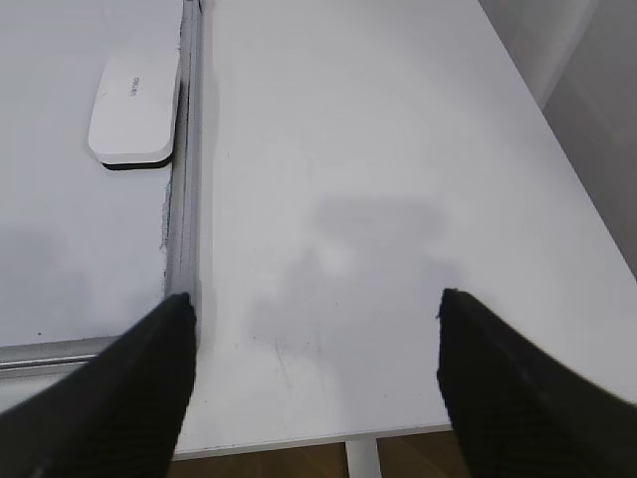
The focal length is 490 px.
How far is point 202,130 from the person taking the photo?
0.42m

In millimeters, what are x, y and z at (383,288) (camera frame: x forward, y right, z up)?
(344, 44, -48)

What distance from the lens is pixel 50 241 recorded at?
0.35 m

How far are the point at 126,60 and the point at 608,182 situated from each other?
0.60 metres

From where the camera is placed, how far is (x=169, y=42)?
487mm

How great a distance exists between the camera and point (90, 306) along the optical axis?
322mm

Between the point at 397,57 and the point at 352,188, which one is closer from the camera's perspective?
the point at 352,188

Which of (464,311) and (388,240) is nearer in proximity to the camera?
(464,311)

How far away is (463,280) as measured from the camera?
1.152 feet

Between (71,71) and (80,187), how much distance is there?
0.15 metres

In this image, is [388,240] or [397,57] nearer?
[388,240]

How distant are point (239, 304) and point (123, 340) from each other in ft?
0.79

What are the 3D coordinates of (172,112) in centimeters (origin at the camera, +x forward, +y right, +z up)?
(40.4, -12.2, 9.0)

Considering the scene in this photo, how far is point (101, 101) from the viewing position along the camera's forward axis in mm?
413

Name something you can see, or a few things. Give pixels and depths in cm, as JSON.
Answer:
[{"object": "white table", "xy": [378, 149], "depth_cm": 42.3}]

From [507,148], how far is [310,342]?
0.25 meters

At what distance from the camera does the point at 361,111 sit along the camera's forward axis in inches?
17.74

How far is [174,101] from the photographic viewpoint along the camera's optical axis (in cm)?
41.9
